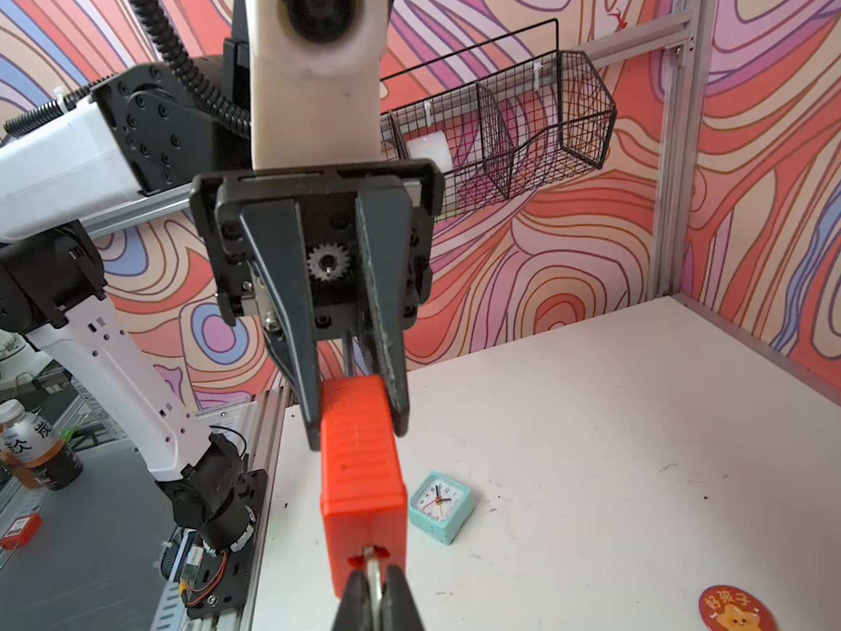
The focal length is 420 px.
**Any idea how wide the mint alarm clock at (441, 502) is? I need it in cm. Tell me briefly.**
The mint alarm clock at (441, 502): about 6.5 cm.

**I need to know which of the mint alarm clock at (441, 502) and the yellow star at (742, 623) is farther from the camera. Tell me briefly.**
It would be the mint alarm clock.

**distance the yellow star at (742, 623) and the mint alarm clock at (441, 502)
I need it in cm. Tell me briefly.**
About 27.1 cm, straight-line.

